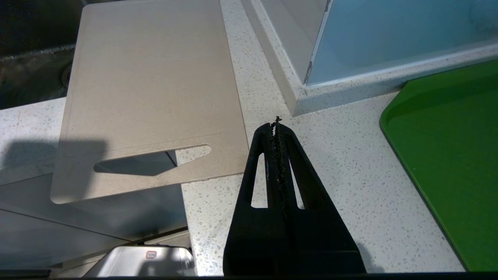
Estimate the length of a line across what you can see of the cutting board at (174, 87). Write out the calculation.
Actual span ≈ 24.8 cm
Opposite edges: (65, 106), (234, 77)
Apparent span = √((234 − 65)² + (106 − 77)²) = 171 px
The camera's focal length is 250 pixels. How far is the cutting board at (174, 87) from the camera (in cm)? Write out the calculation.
Depth = focal length × actual span ÷ apparent span = 250 × 24.8 ÷ 171 = 36.3 cm
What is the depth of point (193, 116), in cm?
35.6
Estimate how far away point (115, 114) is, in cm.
35.4
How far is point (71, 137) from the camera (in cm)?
33.7
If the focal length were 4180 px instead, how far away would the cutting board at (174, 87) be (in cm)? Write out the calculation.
Depth = focal length × actual span ÷ apparent span = 4180 × 24.8 ÷ 171 = 606.2 cm
